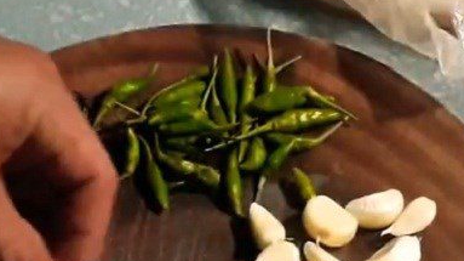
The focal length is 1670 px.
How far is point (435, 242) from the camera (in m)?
0.816
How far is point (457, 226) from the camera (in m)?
0.820
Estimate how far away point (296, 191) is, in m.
0.826
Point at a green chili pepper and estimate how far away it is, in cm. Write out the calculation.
Pixel: (152, 180)
Edges: (141, 138), (164, 211)
Size in pixels = √((164 − 141)² + (211 − 138)²) = 77 px
True size ≈ 3.7 cm
Distance = focal length × true size ÷ size in pixels = 1670 × 3.7 ÷ 77 = 80.2 cm
